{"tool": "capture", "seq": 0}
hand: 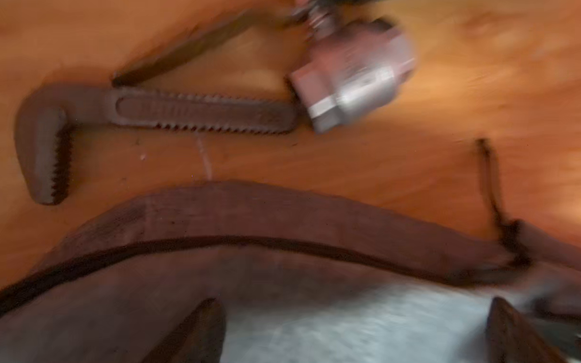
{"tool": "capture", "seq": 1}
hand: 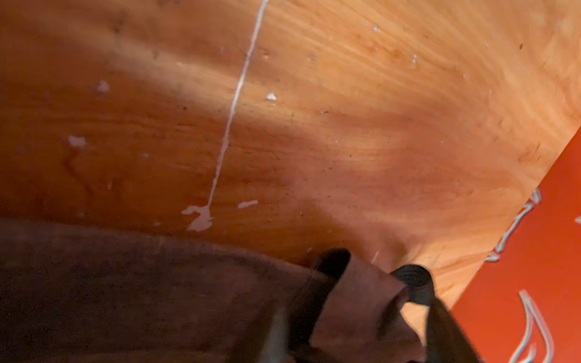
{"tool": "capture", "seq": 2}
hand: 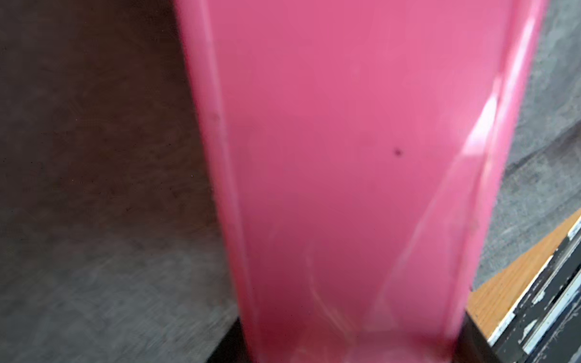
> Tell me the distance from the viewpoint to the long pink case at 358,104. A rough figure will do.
0.05 m
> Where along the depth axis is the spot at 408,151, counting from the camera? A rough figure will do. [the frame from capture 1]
0.21 m
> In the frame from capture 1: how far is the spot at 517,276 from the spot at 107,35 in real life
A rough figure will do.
0.71 m
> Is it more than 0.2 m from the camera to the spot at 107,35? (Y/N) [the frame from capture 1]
N
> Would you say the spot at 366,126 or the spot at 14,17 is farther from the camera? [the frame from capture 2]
the spot at 14,17
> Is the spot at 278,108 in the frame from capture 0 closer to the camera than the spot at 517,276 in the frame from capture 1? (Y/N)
Y
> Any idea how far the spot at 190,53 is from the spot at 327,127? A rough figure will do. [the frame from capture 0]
0.08 m
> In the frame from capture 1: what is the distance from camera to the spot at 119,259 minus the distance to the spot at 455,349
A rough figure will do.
0.07 m
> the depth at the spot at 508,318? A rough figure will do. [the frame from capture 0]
0.08 m
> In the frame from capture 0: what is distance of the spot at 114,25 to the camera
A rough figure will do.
0.17 m
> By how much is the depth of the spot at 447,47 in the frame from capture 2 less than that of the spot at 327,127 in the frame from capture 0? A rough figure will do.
0.12 m
